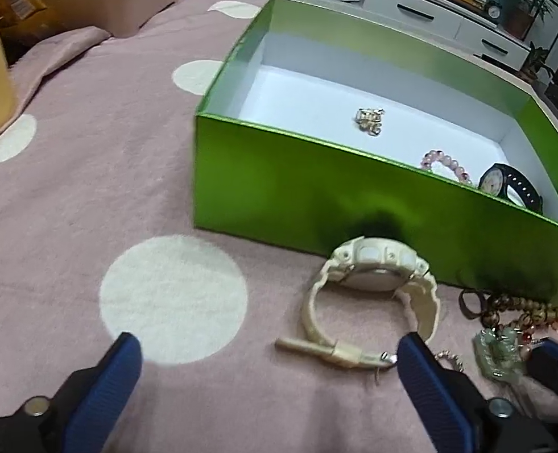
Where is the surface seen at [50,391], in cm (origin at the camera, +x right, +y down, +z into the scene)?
(-9.9, 7.1, 11.6)

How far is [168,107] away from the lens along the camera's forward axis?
24.6 centimetres

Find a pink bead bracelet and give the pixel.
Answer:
(445, 166)

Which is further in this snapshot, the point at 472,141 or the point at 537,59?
the point at 537,59

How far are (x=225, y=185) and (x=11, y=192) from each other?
144 mm

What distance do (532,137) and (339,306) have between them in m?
0.27

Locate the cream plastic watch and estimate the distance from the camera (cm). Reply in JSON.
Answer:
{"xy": [380, 256], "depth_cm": 14.7}

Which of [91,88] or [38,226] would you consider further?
[91,88]

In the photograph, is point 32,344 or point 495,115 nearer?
point 32,344

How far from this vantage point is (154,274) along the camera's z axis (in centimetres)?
16.3

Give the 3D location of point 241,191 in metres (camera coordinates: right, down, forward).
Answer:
(-0.017, -0.016, 0.157)

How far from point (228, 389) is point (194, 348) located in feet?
0.08

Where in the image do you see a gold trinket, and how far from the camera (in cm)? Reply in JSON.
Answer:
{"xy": [369, 121], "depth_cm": 26.8}

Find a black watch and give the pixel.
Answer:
[512, 181]

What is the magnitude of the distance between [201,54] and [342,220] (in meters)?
0.24

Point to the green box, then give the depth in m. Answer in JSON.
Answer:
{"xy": [325, 198], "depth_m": 0.153}

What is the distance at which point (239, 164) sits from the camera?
0.14 metres

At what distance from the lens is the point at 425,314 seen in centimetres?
15.9

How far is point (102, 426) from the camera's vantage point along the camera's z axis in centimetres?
7.2

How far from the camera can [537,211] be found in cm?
24.0

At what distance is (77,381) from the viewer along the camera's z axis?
74 millimetres

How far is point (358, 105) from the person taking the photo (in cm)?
29.4
